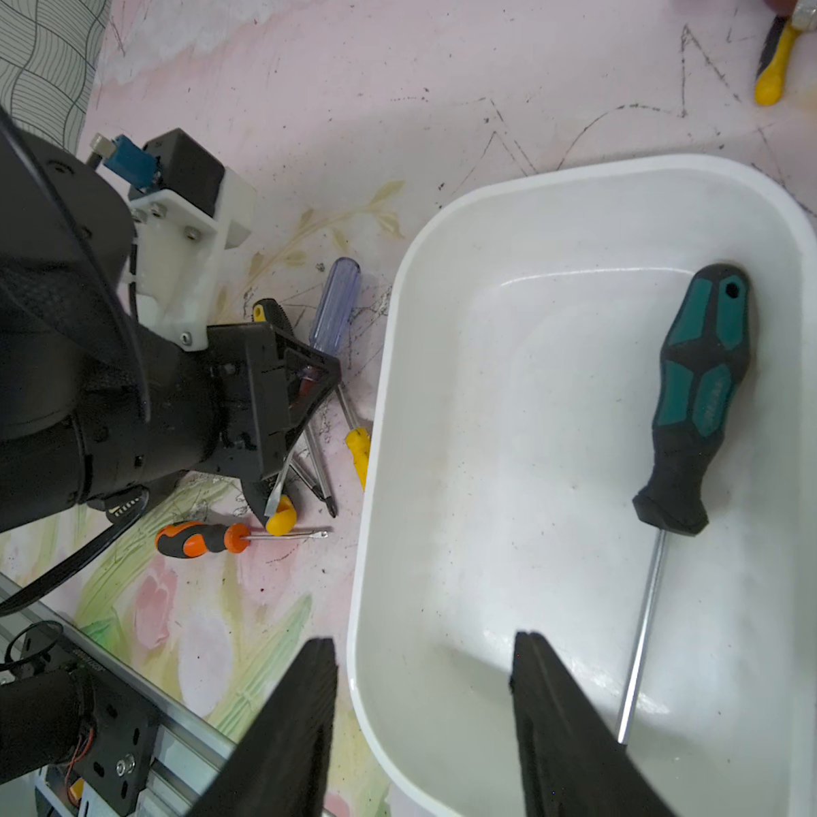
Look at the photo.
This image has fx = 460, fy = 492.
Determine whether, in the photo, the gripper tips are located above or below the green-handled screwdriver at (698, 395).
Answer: Below.
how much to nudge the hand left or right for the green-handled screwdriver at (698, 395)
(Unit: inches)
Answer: Right by 5 inches.
